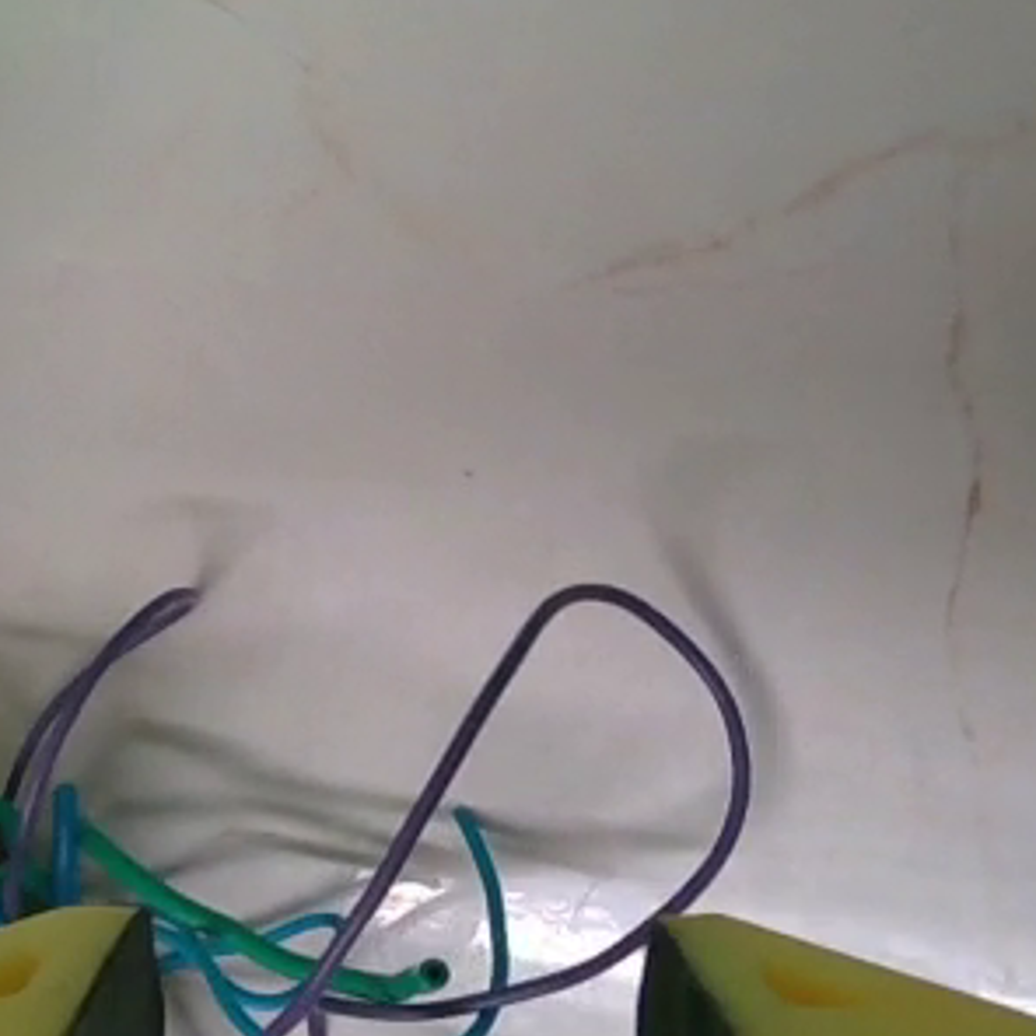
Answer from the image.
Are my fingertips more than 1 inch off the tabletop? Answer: yes
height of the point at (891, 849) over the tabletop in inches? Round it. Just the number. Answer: 0
